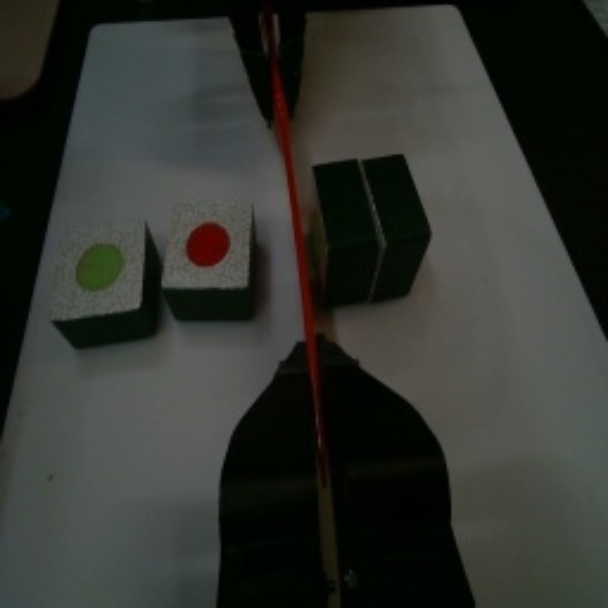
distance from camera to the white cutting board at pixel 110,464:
14.4 cm
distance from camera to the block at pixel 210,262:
15.3 cm
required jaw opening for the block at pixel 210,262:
3.7 cm
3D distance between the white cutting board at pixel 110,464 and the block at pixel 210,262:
7.2 cm
